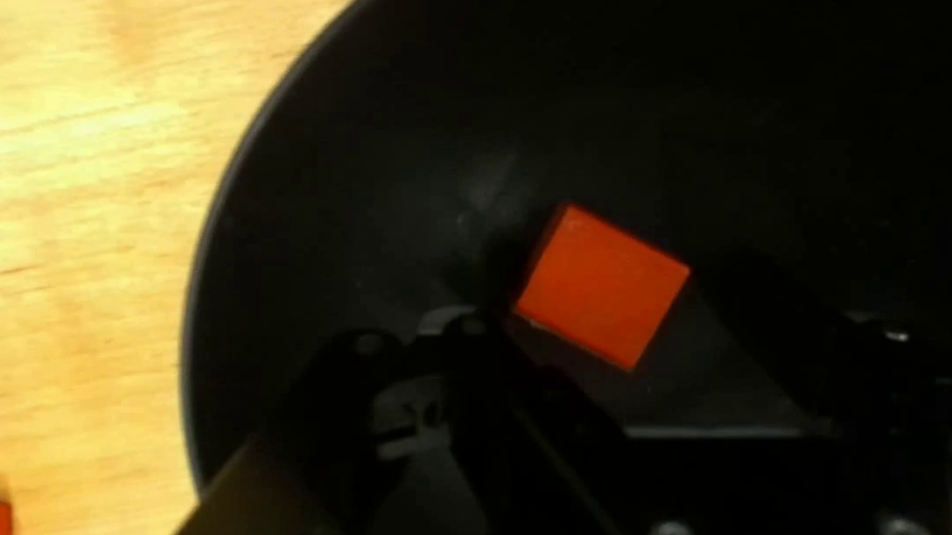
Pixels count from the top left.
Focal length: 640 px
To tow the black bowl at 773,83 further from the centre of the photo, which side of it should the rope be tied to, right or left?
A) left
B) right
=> B)
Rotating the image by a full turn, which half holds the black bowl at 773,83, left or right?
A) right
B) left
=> A)
